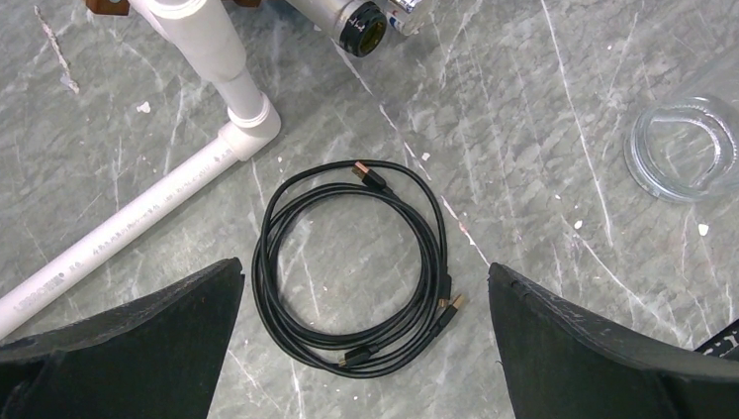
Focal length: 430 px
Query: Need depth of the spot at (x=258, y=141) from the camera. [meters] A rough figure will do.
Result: 0.36 m
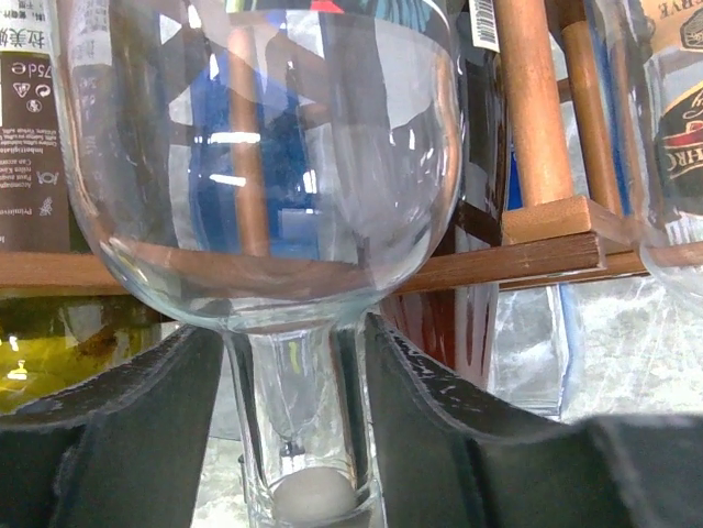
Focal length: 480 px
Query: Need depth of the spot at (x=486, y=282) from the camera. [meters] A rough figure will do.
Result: 0.13 m
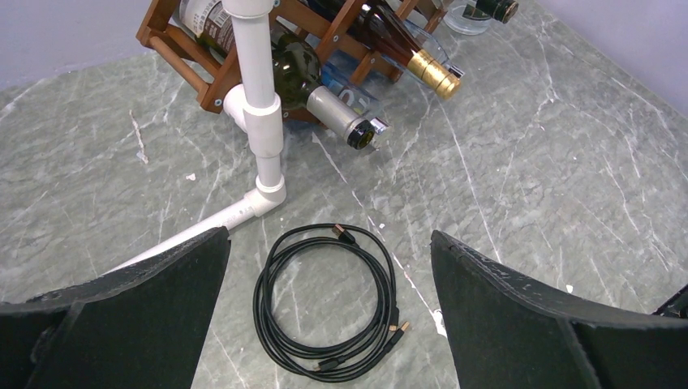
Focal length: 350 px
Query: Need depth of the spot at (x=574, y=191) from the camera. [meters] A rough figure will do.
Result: 0.51 m
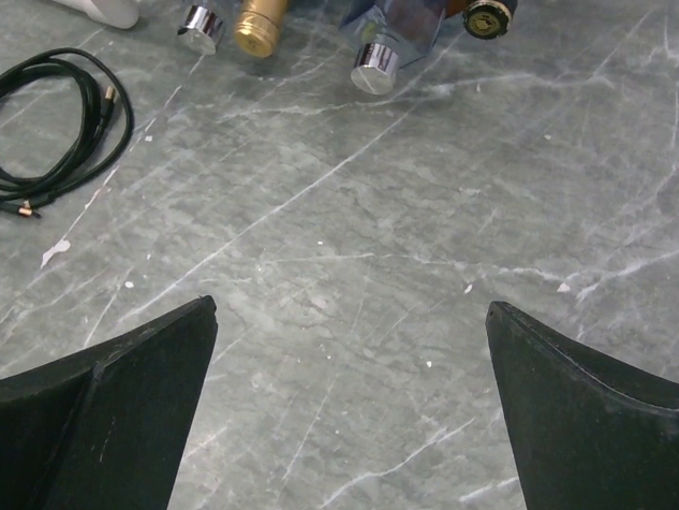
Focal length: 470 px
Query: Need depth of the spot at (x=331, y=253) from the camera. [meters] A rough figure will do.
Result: 0.40 m
